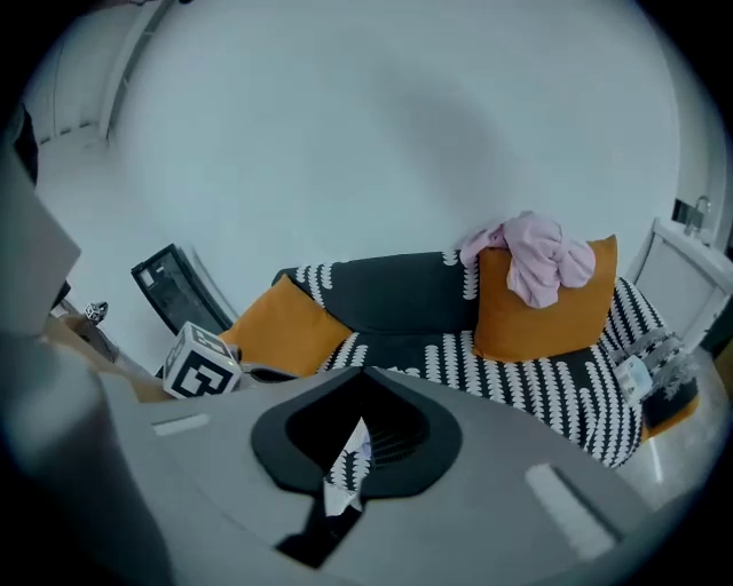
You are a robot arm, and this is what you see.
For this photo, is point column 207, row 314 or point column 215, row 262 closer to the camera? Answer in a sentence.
Of point column 215, row 262 and point column 207, row 314, the one nearer the lens is point column 215, row 262.

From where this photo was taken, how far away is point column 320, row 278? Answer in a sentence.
Point column 320, row 278 appears at a camera distance of 66.8 cm.

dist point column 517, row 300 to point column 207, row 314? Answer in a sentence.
The segment joining point column 517, row 300 and point column 207, row 314 has a length of 184.9 cm.

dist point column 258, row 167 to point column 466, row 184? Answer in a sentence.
The distance of point column 258, row 167 from point column 466, row 184 is about 70.5 cm.

